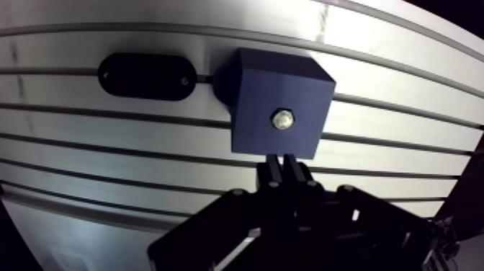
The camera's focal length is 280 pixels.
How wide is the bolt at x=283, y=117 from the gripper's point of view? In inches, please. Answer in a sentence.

To grasp the bolt at x=283, y=117, the gripper must open about 0.7 inches.

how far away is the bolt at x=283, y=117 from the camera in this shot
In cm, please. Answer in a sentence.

In this image, the depth of the bolt at x=283, y=117 is roughly 21.7 centimetres.

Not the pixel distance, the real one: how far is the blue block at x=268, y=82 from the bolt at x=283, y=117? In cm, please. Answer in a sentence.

distance from the blue block at x=268, y=82 to the bolt at x=283, y=117 is roughly 3.2 centimetres

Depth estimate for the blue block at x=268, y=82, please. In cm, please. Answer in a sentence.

The camera sees the blue block at x=268, y=82 at a depth of 20.3 centimetres.

